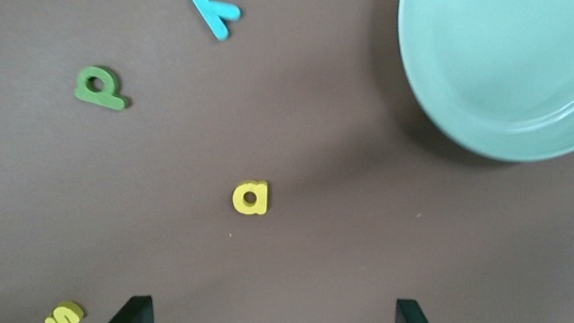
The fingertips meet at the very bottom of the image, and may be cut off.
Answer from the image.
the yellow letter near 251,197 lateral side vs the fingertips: left
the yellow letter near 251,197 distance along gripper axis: 14.9cm
